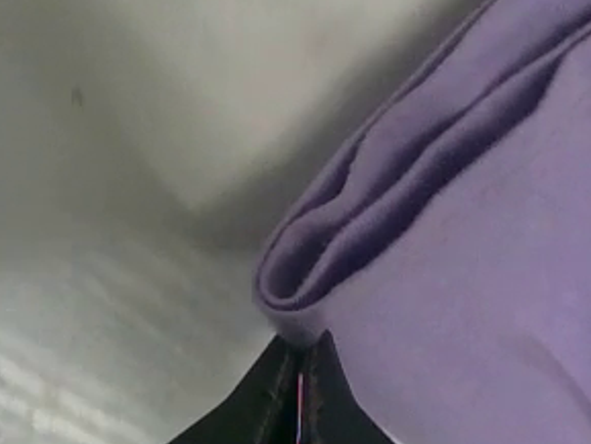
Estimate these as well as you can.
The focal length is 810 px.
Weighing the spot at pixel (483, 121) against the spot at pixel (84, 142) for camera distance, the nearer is the spot at pixel (84, 142).
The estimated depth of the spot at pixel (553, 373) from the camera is 0.220 m.
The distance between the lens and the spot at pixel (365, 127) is 0.157 m.
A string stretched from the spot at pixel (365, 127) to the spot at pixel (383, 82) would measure 0.009 m.
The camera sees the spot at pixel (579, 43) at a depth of 0.170 m.
